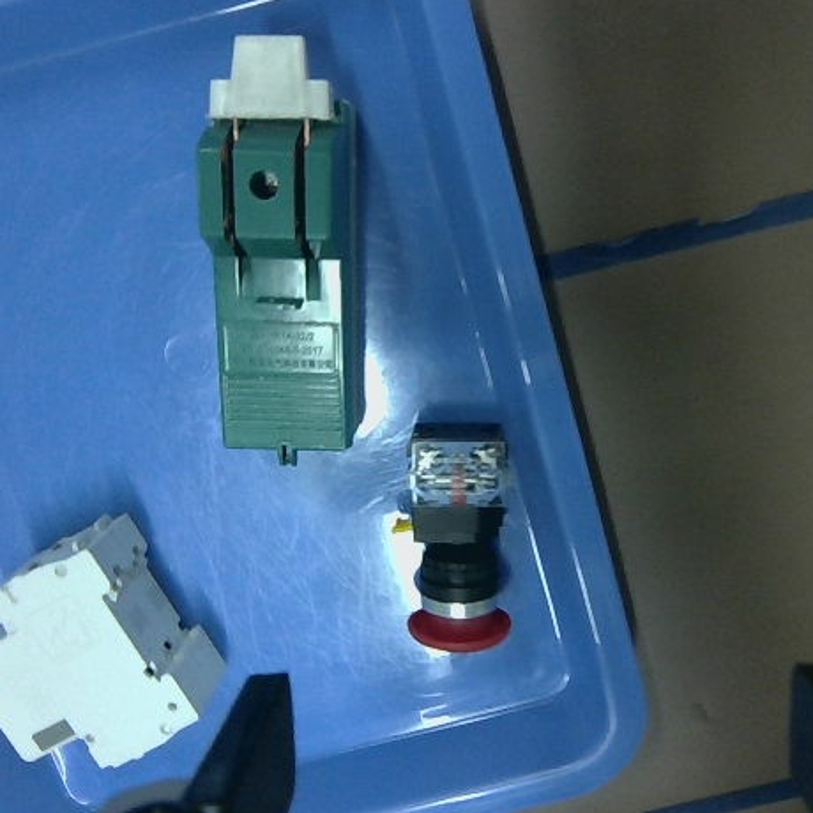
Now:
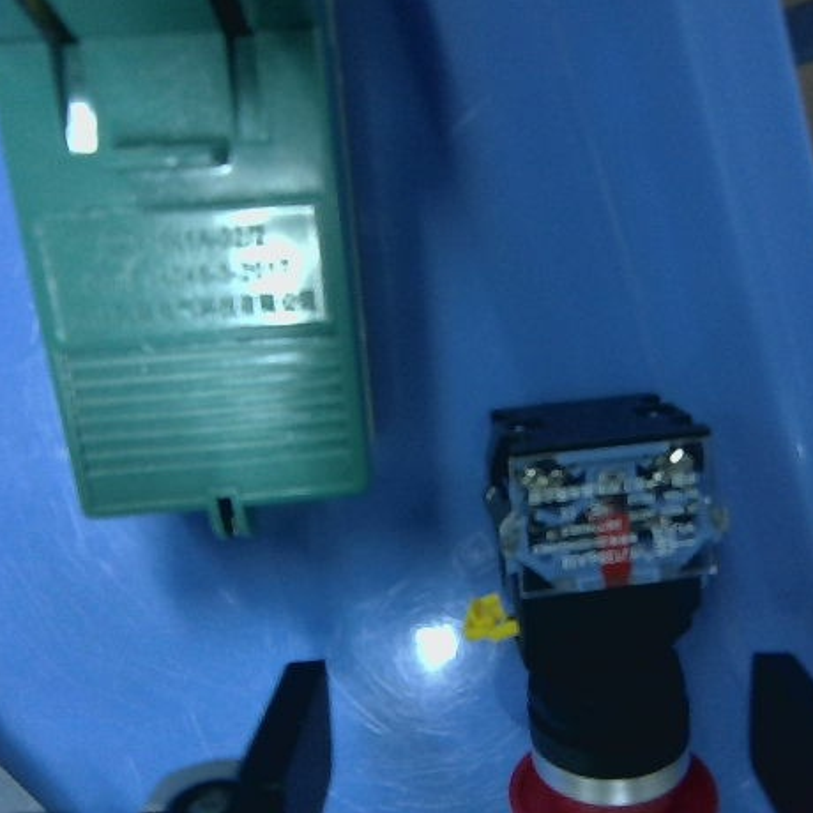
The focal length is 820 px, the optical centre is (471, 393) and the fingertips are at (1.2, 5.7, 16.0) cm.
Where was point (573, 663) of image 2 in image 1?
[437, 544]
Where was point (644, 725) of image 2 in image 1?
[471, 578]
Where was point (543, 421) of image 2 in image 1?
[436, 428]
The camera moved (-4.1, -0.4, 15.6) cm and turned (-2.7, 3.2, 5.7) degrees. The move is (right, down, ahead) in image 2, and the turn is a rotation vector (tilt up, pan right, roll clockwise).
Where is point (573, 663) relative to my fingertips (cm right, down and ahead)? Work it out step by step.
Match in image 1: (437, 544)
Lens distortion: small
With the camera's turn undone = (437, 544) rotated by (2.7, -3.2, -5.7) degrees = (405, 510)
Parallax in x = 405 - 573 = -168 px
Pixels from centre = 405 - 471 = -66 px
Depth = (focal length * move right - pixels from centre * move ahead) / parallax = (820 * (-4.1) - (-66) * 15.6) / (-168) = (-3362 - (-1029.6)) / (-168) = -2332.4 / (-168) = 13.9 cm
Right of the camera = (x - centre x) * depth / focal length = (573 - 471) * 13.9 / 820 = 1.7 cm
Down from the camera = (y - centre y) * depth / focal length = (663 - 393) * 13.9 / 820 = 4.6 cm
From the fingertips = (right, down, depth) - fingertips = (1.7, 4.6, 13.9) - (1.2, 5.7, 16.0) = (0.5, -1.1, -2.1) cm
Is that point where the fingertips would close? maybe
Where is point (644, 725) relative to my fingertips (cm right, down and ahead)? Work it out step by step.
Match in image 1: (471, 578)
Lens distortion: small
With the camera's turn undone = (471, 578) rotated by (2.7, -3.2, -5.7) degrees = (442, 539)
Parallax in x = 442 - 644 = -202 px
Pixels from centre = 442 - 471 = -29 px
Depth = (focal length * move right - pixels from centre * move ahead) / parallax = (820 * (-4.1) - (-29) * 15.6) / (-202) = (-3362 - (-452.4)) / (-202) = -2909.6 / (-202) = 14.4 cm
Right of the camera = (x - centre x) * depth / focal length = (644 - 471) * 14.4 / 820 = 3.0 cm
Down from the camera = (y - centre y) * depth / focal length = (725 - 393) * 14.4 / 820 = 5.8 cm
From the fingertips = (right, down, depth) - fingertips = (3.0, 5.8, 14.4) - (1.2, 5.7, 16.0) = (1.8, 0.1, -1.6) cm
Is that point where the fingertips would close? yes
